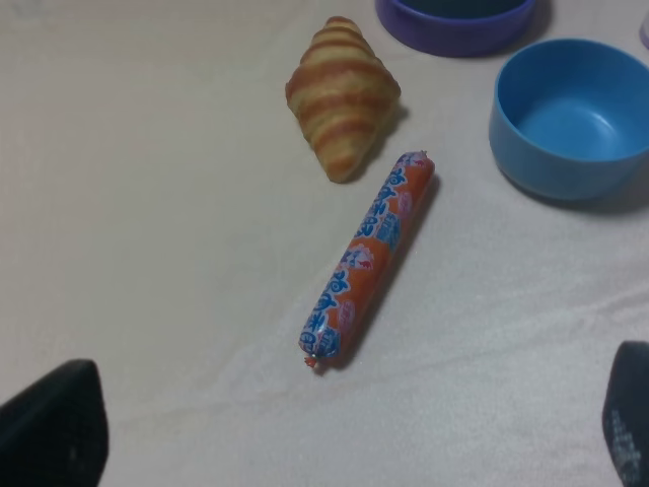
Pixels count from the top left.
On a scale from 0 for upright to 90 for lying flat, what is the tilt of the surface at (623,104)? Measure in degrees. 14°
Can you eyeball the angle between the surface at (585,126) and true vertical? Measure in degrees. 83°
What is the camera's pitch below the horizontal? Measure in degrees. 58°
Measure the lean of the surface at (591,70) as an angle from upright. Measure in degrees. 10°
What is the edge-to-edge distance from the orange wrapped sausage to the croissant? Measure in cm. 2.7 cm
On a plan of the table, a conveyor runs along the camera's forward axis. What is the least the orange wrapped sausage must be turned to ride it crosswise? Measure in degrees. 64°
